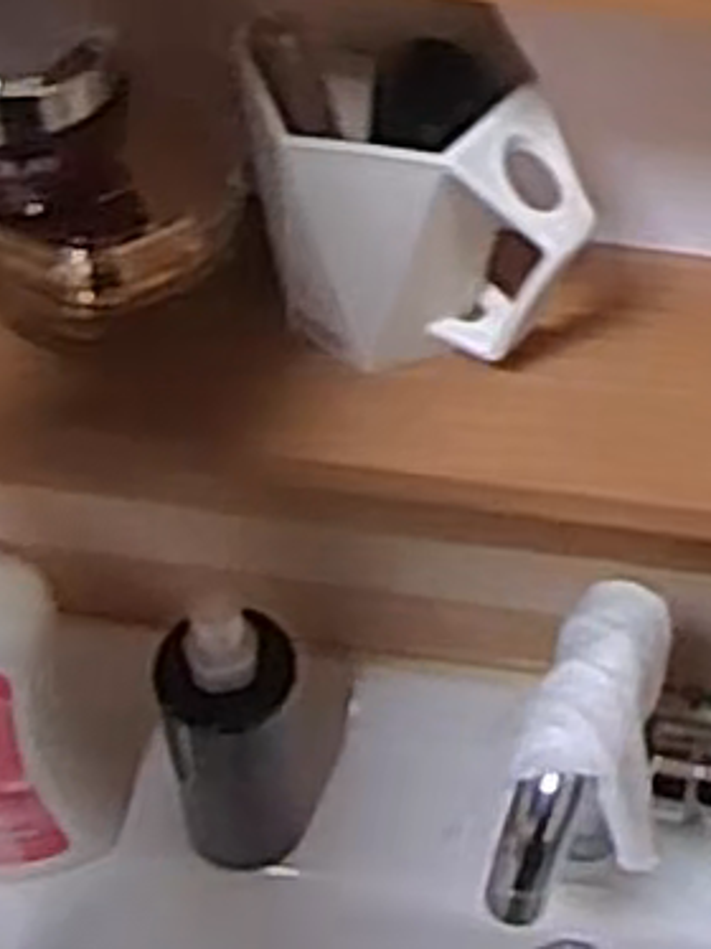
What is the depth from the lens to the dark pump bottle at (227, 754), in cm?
75.6
